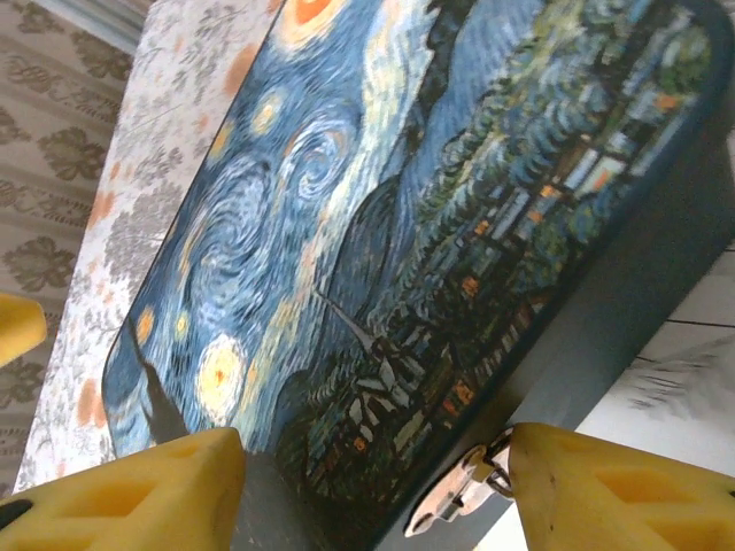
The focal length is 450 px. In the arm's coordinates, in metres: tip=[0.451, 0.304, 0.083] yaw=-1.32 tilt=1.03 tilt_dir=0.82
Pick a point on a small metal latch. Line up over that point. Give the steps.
Small metal latch: at (462, 496)
Where the gripper would land: (376, 445)
Offset right in the picture ≈ 0.012 m
Offset up in the picture ≈ -0.010 m
Picture right, in the arm's axes = (cos(yaw), sin(yaw)) = (cos(-1.32), sin(-1.32)) = (0.248, -0.969)
Picture up, in the arm's axes = (-sin(yaw), cos(yaw)) = (0.969, 0.248)
Move = offset right * picture right + offset up * picture up = 0.012 * (0.248, -0.969) + (-0.010) * (0.969, 0.248) = (-0.007, -0.014) m
Goal = tip + move = (0.451, 0.304) + (-0.007, -0.014) = (0.444, 0.290) m
Distance to move = sqrt((-0.007)^2 + (-0.014)^2) = 0.016 m
Already lined up (within 0.02 m)? 0.016 < 0.02, so yes
